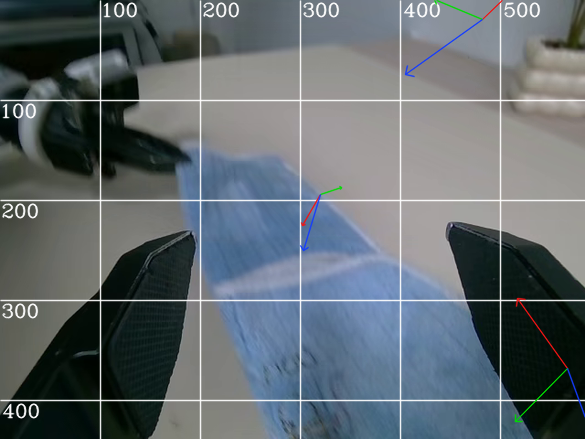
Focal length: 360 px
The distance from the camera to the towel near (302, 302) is 22 cm.
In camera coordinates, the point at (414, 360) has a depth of 18 cm.
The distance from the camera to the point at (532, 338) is 7 cm.
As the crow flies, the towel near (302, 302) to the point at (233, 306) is 4 cm.
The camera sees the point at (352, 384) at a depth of 18 cm.
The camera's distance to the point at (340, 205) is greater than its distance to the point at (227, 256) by 6 cm.
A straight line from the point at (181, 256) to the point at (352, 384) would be 13 cm long.
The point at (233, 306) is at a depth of 22 cm.
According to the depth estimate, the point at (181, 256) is 9 cm from the camera.
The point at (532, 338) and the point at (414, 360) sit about 13 cm from each other.
